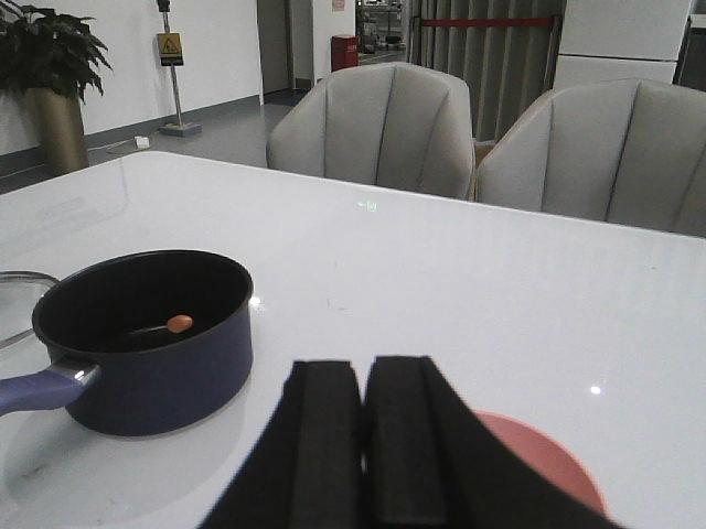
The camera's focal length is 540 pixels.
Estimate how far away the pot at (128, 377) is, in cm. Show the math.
Physical size ≈ 15.1 cm
Edges: (43, 342), (249, 342)
Size in the image = 249 - 43 = 206 px
Depth = focal length × physical size / size in the image = 540 × 15.1 / 206 = 39.6 cm
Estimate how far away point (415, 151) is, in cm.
121.1
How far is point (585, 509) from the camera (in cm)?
7.2
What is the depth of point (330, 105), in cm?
127.5
